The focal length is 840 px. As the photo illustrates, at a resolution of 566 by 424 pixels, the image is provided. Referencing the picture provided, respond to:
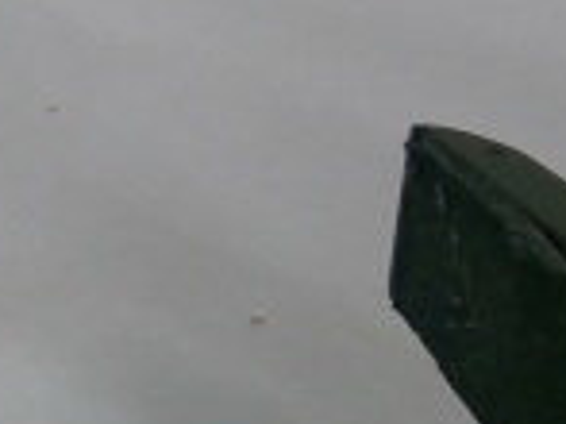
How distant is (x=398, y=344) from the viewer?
0.529ft

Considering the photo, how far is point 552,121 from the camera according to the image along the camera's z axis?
18.4 cm

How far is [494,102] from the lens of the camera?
0.611 ft

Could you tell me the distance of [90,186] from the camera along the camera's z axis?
17.4cm

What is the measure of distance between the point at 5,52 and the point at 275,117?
0.066 metres

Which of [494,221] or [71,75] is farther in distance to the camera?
[71,75]

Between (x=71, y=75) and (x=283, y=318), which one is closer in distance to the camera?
(x=283, y=318)

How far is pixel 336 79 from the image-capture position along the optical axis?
0.188m

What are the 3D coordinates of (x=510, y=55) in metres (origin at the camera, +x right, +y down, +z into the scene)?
(0.047, -0.034, 0.192)

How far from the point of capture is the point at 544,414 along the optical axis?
0.084 m

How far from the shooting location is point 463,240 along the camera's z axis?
9.5 centimetres

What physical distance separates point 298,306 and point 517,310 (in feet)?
0.260

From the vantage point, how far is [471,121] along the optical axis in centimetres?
18.4

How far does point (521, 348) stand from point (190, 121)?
0.357 feet

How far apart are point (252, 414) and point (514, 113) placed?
0.082 m

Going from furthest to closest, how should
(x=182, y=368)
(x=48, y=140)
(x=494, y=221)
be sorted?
(x=48, y=140), (x=182, y=368), (x=494, y=221)

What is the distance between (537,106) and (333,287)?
0.059m

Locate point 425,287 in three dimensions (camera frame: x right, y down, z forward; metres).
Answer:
(0.015, 0.008, 0.103)

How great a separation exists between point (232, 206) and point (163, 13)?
2.15 inches

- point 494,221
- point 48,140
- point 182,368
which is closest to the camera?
point 494,221

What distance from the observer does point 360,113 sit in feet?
0.604

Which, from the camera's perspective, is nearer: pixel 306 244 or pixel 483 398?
pixel 483 398

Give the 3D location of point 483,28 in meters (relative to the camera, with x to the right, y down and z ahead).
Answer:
(0.042, -0.040, 0.195)
